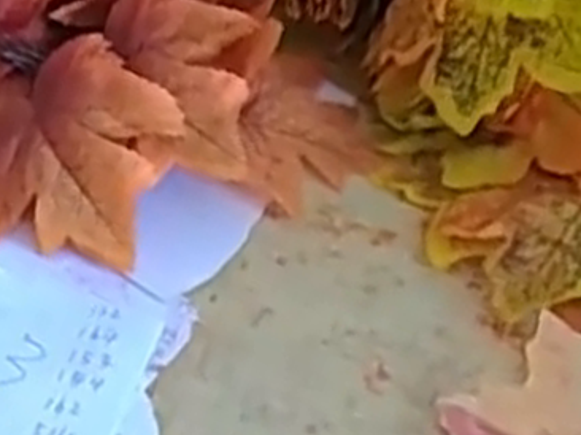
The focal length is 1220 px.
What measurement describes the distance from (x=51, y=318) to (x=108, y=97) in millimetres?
81

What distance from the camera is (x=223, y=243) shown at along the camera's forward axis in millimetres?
445

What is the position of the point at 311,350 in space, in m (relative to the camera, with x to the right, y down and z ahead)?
(0.007, 0.045, 0.419)

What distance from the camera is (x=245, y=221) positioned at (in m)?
0.451

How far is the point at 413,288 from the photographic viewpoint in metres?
0.441

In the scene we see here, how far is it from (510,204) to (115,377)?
154 millimetres

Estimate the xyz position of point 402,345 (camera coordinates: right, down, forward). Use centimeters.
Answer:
(3.7, 4.3, 42.4)

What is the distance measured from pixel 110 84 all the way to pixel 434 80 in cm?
11.5

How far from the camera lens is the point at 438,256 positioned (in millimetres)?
449

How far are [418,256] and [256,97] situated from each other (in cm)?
9.1

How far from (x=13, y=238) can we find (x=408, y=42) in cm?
16.1

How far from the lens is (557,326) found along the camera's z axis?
1.395 ft

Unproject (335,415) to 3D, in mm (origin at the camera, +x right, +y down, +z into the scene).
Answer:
(14, 64, 403)

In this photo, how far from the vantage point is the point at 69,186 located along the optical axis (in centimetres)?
42.9

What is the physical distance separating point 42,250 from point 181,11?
10.4cm

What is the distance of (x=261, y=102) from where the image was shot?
48.4 cm

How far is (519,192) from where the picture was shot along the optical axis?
45.4 centimetres

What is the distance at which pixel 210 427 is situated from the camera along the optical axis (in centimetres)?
39.5
